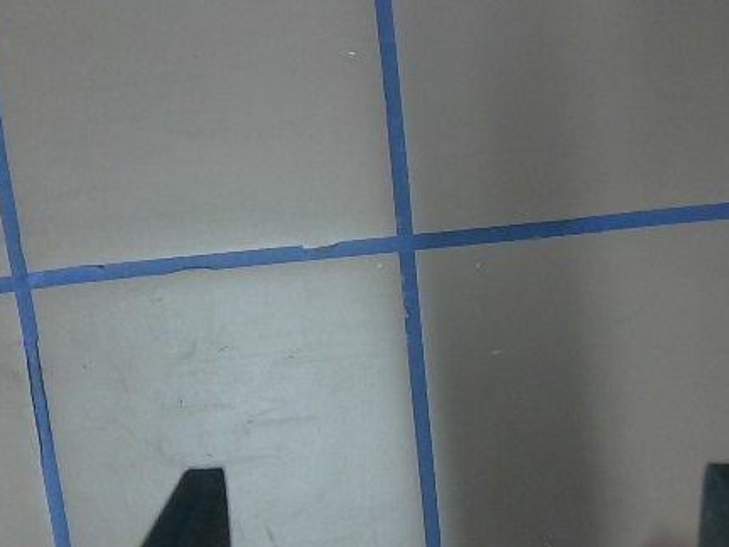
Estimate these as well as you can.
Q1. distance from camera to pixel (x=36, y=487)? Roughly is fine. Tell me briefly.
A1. The camera depth at pixel (x=36, y=487) is 51 centimetres.

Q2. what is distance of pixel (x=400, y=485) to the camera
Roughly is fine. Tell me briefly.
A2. Pixel (x=400, y=485) has a depth from the camera of 50 centimetres.

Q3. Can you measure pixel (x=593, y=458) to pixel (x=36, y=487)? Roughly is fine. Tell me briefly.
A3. The estimated distance from pixel (x=36, y=487) to pixel (x=593, y=458) is 36 centimetres.

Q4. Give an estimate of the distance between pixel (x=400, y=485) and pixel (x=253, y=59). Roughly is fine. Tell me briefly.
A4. The 3D distance between pixel (x=400, y=485) and pixel (x=253, y=59) comes to 28 centimetres.

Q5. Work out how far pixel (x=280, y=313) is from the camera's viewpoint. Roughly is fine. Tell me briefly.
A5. The image puts pixel (x=280, y=313) at a depth of 49 centimetres.

